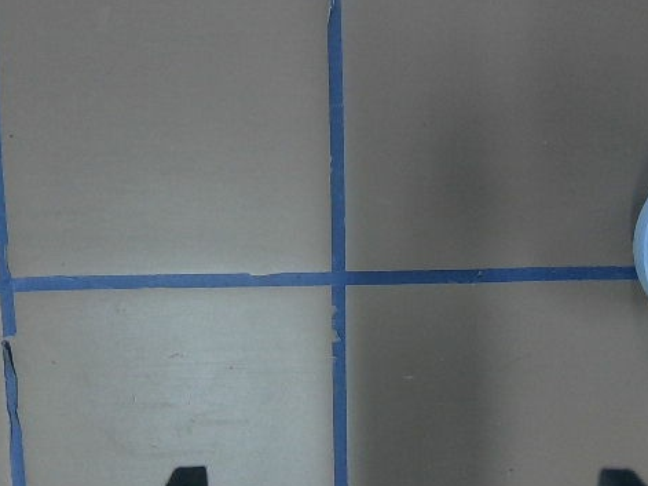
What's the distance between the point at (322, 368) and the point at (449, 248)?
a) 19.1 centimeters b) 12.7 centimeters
b
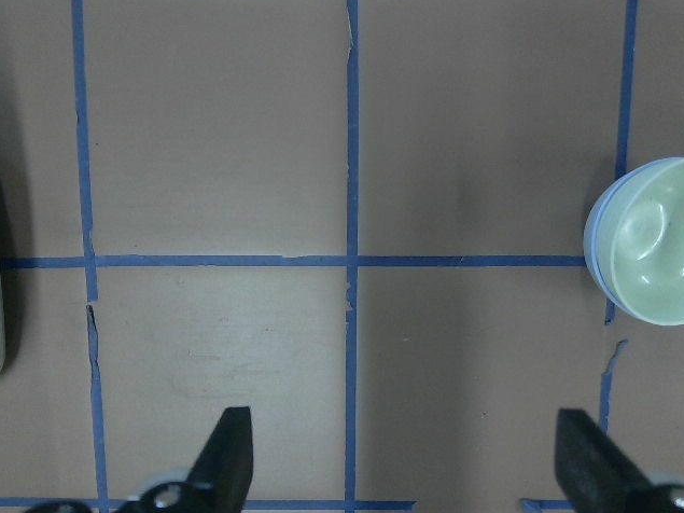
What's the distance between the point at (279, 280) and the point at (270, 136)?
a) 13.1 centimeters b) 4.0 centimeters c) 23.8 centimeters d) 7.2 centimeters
a
